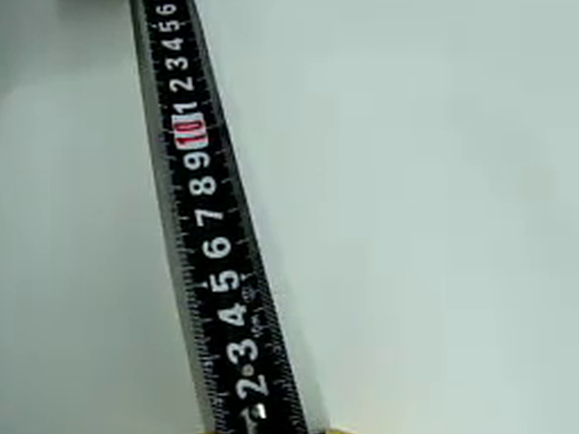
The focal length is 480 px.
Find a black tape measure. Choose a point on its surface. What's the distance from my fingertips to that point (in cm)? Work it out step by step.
Where the fingertips would meet: at (285, 414), depth ≈ 12.5 cm
Black tape measure: at (229, 313), depth ≈ 12.0 cm
Forward = object depth - fingertip depth = 12.0 - 12.5 = -0.5 cm
Right of the fingertips ≈ -1.5 cm
Down from the fingertips ≈ -3.2 cm
Total distance = √(forward² + right² + down²) = √((-0.5)² + (-1.5)² + (-3.2)²) = 3.6 cm
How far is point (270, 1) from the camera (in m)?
0.18
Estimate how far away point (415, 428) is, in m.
0.13
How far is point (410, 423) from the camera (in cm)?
12.6
